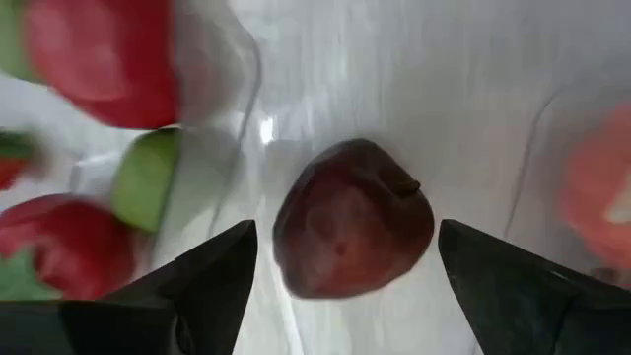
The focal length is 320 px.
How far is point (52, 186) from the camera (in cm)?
20.6
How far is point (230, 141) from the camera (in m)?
0.19
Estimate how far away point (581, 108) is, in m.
0.17
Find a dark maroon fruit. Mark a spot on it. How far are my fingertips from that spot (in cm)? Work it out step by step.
Where the fingertips would meet: pixel (348, 236), depth ≈ 11.0 cm
Dark maroon fruit: pixel (352, 232), depth ≈ 12.8 cm
Forward = object depth - fingertip depth = 12.8 - 11.0 = 1.8 cm
Right of the fingertips ≈ 0.3 cm
Down from the fingertips ≈ 0.2 cm
Straight-line distance = sqrt(forward^2 + right^2 + down^2) = sqrt(1.8^2 + 0.3^2 + 0.2^2) = 1.8 cm
